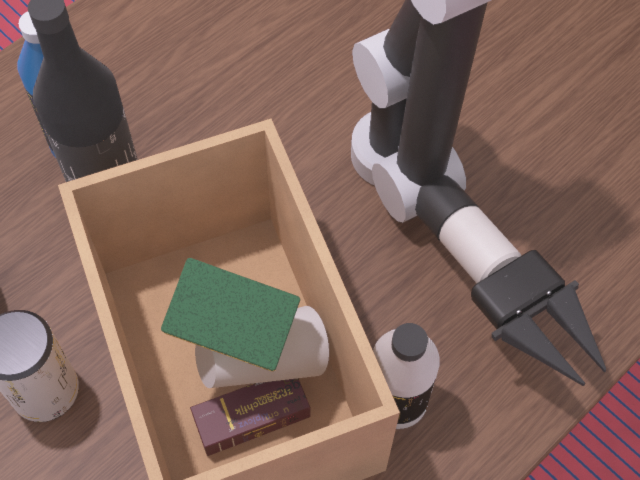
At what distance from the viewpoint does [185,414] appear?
0.987 m

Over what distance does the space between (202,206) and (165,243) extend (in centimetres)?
6.6

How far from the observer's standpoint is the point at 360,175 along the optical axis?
3.643 ft

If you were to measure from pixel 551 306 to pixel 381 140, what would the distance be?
25.2cm

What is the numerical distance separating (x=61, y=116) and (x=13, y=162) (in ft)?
0.758

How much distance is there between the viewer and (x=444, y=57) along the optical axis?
2.781 ft

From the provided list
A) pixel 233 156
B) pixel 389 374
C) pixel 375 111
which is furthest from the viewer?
pixel 375 111

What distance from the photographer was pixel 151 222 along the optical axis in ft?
3.293

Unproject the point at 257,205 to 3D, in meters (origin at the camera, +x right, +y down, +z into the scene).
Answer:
(-0.064, -0.035, 1.052)

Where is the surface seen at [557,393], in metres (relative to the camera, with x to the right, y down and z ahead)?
(0.231, 0.149, 1.003)

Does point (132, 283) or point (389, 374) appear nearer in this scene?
point (389, 374)

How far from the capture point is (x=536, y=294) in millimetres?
942

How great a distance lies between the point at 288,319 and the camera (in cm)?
88.1

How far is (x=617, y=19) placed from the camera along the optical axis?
122.0 centimetres

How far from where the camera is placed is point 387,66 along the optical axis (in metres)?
0.942

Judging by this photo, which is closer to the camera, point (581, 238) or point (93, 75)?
point (93, 75)

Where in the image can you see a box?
(249, 413)

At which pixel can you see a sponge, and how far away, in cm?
(230, 314), 87.9 cm

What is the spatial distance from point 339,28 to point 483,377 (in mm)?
454
